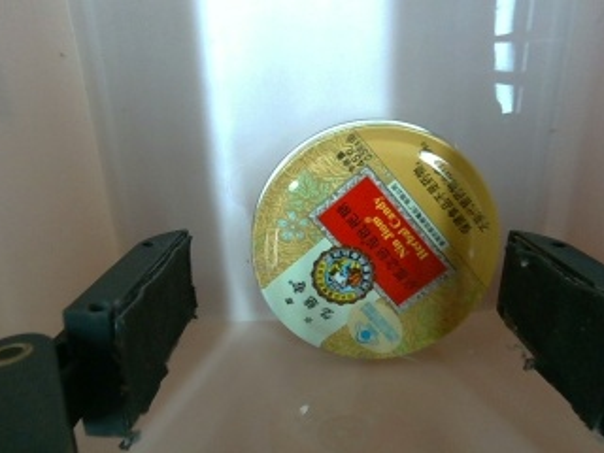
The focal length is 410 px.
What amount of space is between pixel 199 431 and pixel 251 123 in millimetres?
89

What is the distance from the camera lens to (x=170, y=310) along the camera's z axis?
8.2cm

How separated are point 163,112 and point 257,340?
0.261 feet

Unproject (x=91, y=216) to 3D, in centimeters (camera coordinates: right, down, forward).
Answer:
(-6.9, -0.3, 13.6)

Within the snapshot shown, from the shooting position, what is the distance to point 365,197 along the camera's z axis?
10.9cm

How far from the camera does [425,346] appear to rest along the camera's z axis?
130mm

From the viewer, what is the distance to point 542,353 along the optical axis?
0.072 meters

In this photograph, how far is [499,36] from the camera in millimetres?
116

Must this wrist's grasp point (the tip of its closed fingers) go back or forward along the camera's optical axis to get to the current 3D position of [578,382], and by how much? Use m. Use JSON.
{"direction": "back", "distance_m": 0.049}

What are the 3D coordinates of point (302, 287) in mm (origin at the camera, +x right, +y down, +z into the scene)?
(0, 17, 117)

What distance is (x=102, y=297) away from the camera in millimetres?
68

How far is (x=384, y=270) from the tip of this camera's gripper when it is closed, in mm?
14

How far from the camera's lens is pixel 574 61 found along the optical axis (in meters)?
0.117

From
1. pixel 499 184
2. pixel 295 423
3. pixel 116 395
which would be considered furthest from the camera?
pixel 499 184

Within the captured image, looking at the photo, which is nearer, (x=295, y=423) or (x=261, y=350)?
(x=295, y=423)

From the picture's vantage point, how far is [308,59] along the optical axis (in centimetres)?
12.2

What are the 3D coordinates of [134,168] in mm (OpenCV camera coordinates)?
(-53, -18, 132)

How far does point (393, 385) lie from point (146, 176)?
0.327ft

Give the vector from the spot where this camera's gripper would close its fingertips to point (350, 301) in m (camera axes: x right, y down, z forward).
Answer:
(0.003, 0.015, 0.005)

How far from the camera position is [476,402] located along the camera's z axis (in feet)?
0.356

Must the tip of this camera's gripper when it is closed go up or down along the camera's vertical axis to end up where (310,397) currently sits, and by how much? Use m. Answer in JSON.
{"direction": "down", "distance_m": 0.042}

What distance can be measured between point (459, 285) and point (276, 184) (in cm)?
5.9

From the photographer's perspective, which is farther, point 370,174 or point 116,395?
point 370,174

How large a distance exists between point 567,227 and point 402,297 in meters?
0.065

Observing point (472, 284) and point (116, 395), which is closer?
point (116, 395)

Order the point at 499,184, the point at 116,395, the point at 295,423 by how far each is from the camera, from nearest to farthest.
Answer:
1. the point at 116,395
2. the point at 295,423
3. the point at 499,184

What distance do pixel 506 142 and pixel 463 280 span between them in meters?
0.046
